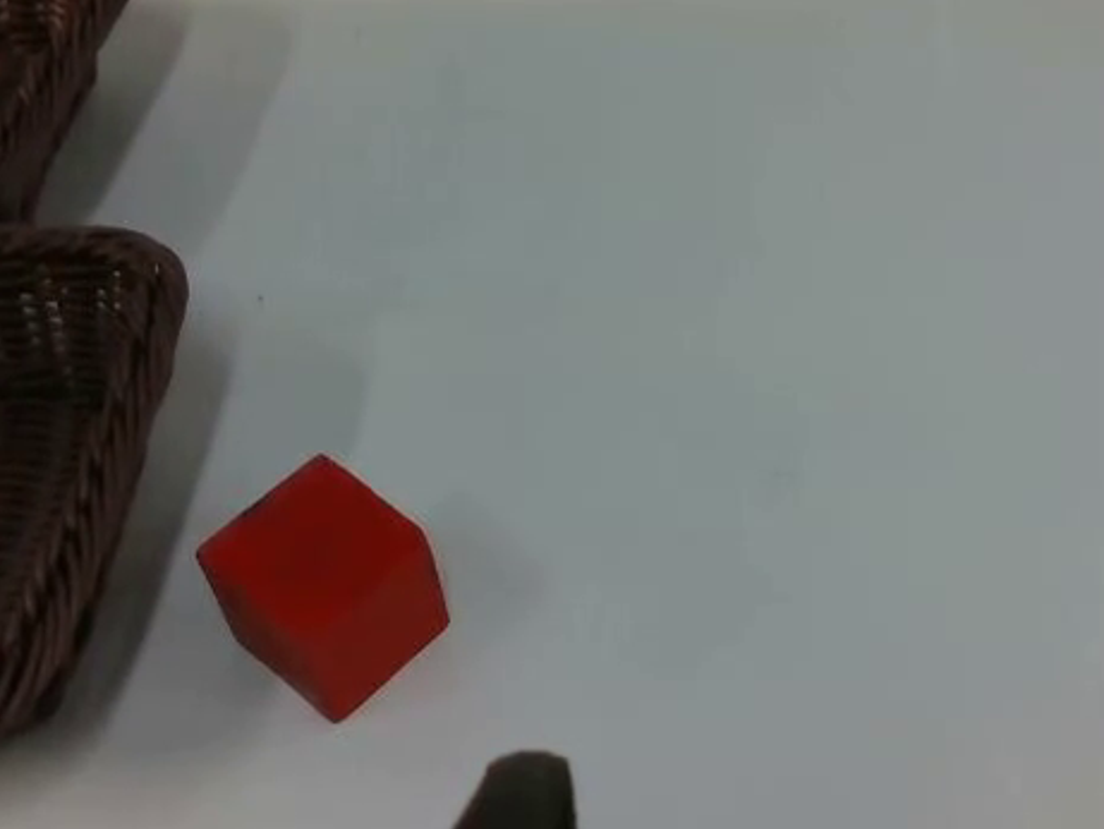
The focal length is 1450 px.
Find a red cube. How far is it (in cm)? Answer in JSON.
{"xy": [322, 578], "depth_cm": 41.3}
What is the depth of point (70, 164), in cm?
61.7
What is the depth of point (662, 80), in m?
0.639
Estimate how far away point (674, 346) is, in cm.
53.4
